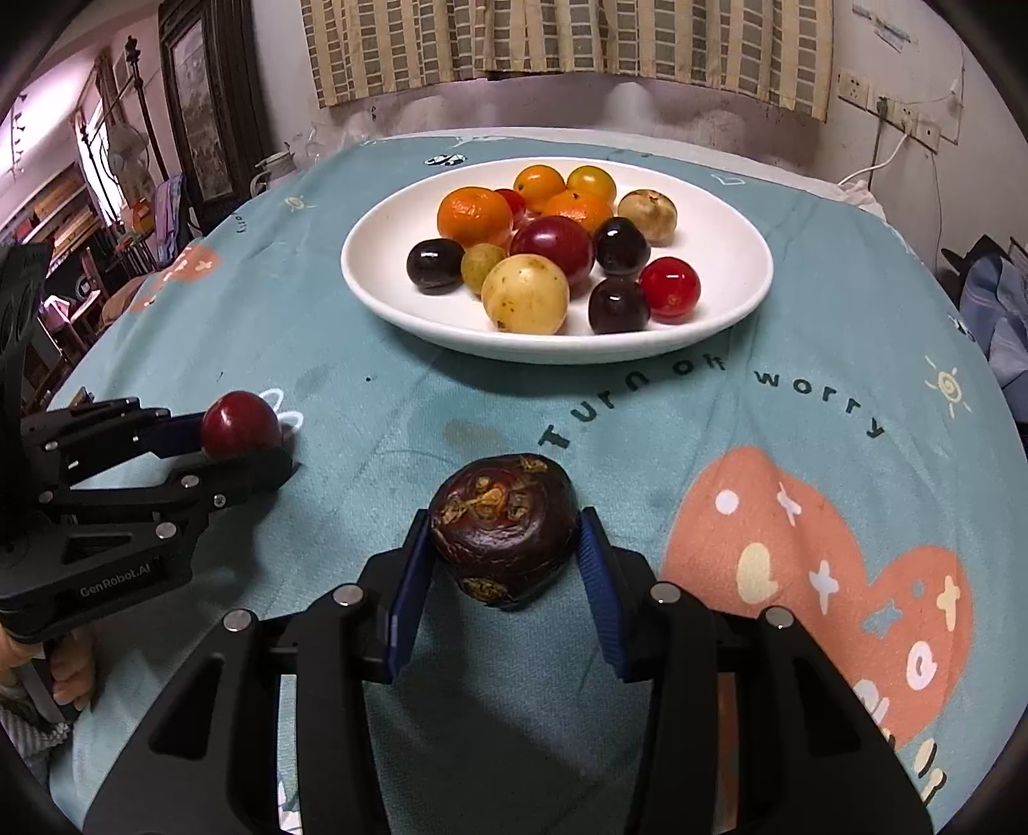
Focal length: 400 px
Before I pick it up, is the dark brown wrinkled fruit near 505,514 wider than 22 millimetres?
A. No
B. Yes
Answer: B.
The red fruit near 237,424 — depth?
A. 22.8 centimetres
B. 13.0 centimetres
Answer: B.
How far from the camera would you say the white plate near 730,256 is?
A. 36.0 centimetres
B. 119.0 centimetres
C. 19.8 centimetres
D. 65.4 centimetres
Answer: C.
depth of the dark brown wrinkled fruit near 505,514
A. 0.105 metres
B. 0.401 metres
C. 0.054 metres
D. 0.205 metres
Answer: A.
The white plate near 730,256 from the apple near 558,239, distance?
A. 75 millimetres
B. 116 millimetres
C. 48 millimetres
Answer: B.
